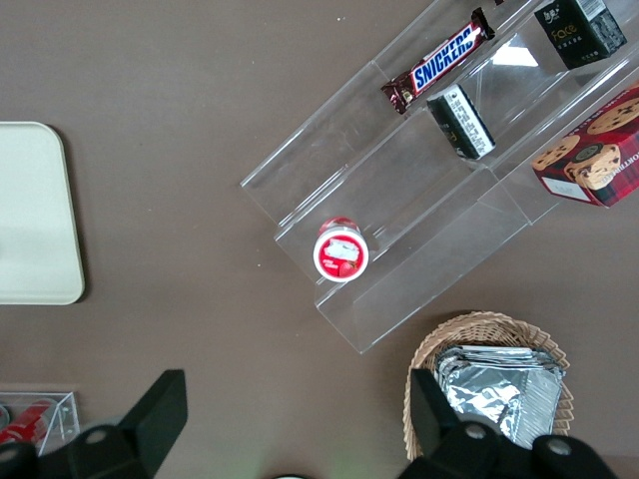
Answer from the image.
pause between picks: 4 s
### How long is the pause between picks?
4 s

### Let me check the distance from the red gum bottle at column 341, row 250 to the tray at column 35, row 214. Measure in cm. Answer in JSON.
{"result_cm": 47.1}

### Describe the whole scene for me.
A brown-grey tabletop is seen from above, with a clear stepped stand holding a Snickers-style bar wrapper, two small dark boxes, a red cookie box and a small round red and white container. A wicker basket with a shiny silver foil packet is at the lower right, and a pale rounded-corner tray or board is at the left. Black gripper fingers show at the bottom, near a clear bin with red cans or similar items in it.

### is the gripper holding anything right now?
No, it looks empty.

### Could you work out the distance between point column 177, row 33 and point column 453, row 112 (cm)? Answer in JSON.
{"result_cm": 36.6}

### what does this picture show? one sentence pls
A robot gripper's view of a table with packaged snacks on a clear tiered stand, a silver packet in a wicker basket, a pale flat tray or board and a clear bin.

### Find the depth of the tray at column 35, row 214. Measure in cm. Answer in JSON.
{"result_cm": 55.2}

